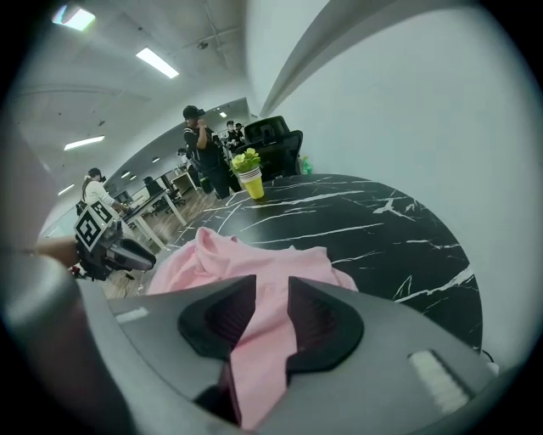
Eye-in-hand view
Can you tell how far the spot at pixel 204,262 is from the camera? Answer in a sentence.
The distance between the lens and the spot at pixel 204,262 is 8.5 in.

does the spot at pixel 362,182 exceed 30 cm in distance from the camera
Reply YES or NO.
YES

